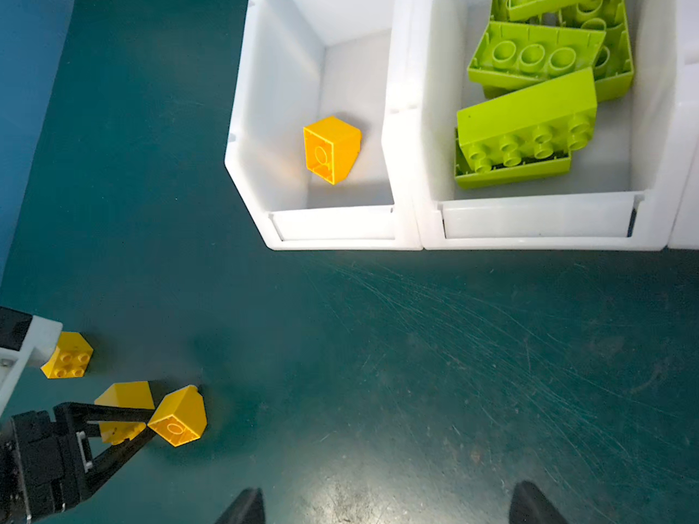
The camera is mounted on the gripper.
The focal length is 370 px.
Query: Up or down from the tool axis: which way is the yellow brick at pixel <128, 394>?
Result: Down.
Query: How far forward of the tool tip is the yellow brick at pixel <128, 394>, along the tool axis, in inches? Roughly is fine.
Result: 8 in.
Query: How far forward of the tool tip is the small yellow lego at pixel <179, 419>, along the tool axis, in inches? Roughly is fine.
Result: 7 in.
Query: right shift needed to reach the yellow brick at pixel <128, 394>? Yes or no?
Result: No.
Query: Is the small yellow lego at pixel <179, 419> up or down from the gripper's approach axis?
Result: Down.
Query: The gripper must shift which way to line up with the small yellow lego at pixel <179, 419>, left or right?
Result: Left.
